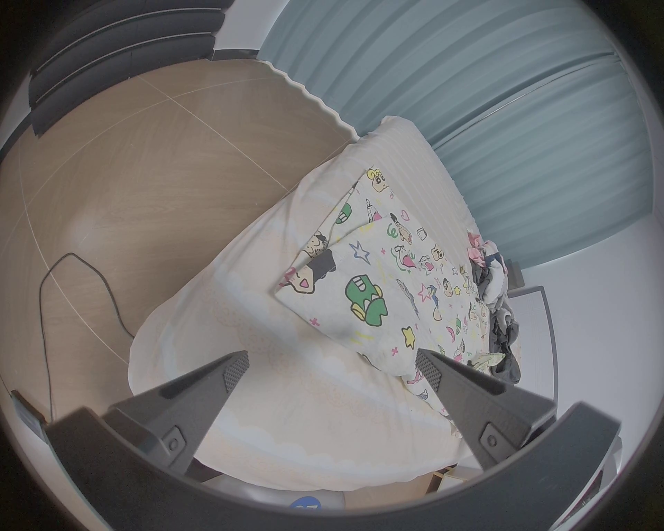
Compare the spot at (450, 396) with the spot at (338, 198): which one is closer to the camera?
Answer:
the spot at (450, 396)
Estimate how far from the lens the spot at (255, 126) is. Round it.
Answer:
0.71 m
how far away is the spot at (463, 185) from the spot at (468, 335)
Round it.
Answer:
1.41 m
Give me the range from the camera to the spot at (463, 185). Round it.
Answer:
1.20 m
